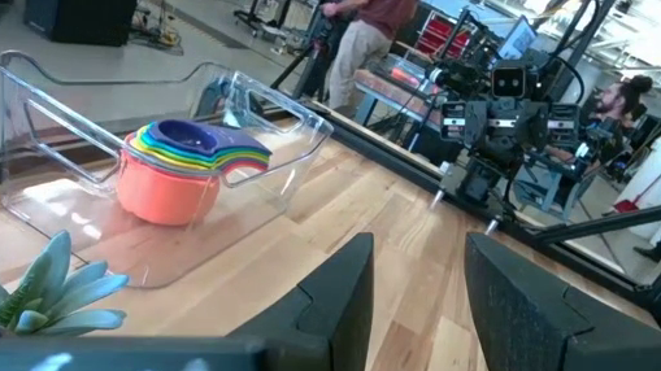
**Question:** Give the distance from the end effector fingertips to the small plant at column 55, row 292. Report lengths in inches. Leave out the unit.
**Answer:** 6.0

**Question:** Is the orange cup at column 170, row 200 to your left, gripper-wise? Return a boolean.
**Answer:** True

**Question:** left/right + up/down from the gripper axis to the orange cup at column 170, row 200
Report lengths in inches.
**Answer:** left by 7.4, down by 3.0

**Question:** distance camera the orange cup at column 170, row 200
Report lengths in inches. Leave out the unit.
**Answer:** 13.5

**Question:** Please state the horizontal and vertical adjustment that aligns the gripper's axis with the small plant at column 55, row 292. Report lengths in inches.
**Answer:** left by 5.5, down by 1.6

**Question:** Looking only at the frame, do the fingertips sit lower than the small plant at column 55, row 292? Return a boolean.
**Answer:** False

